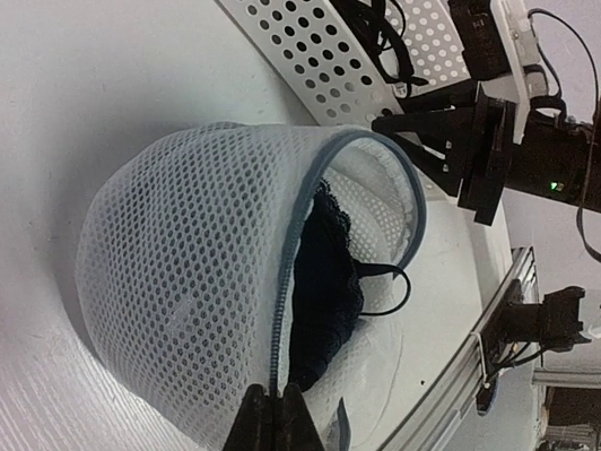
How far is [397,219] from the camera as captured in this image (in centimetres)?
20.9

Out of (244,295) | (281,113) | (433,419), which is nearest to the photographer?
(244,295)

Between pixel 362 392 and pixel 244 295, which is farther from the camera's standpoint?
pixel 362 392

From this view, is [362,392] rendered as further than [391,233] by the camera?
Yes

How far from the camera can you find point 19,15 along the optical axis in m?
0.163

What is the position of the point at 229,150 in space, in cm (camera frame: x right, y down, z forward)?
(-2.3, -2.5, 12.5)

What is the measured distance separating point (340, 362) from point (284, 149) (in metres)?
0.127

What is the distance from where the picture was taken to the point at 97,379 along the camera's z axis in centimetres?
18.6

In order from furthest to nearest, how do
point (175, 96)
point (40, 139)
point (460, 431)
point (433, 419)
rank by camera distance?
point (460, 431)
point (433, 419)
point (175, 96)
point (40, 139)

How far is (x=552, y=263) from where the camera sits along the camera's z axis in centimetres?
65.1

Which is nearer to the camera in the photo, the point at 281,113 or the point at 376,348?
the point at 281,113

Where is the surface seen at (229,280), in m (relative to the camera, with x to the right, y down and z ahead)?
(-0.021, 0.016, 0.111)

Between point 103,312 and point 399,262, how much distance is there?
0.160 metres

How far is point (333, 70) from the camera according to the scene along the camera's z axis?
26.8 centimetres

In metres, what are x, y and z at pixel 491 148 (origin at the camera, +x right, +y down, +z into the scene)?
(0.117, -0.045, 0.213)

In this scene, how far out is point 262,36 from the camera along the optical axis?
271 mm

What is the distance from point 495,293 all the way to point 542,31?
1.490 feet

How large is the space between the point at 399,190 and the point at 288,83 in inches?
6.09

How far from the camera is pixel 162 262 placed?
126 millimetres

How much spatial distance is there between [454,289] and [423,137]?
0.269 metres

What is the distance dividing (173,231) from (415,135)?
8.20 inches

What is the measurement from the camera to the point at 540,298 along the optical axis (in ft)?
2.258

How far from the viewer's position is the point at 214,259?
115mm
